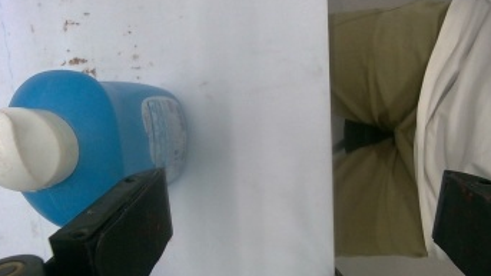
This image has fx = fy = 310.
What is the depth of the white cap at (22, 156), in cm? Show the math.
Actual span ≈ 2.9 cm
Edges: (22, 107), (22, 190)
Span in the image = 190 - 107 = 83 px
Depth = focal length * actual span / span in the image = 310 * 2.9 / 83 = 10.8 cm
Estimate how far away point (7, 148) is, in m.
0.100
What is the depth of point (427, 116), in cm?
35.3
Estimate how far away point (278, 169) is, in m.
0.292
